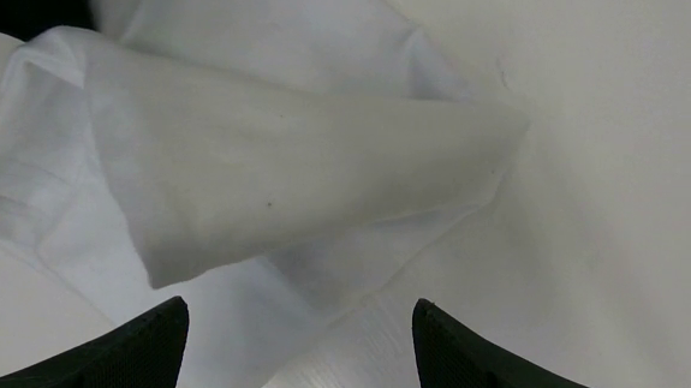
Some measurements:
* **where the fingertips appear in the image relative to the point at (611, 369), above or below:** above
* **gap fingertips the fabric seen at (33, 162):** 0.146 meters
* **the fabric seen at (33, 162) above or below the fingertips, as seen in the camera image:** above
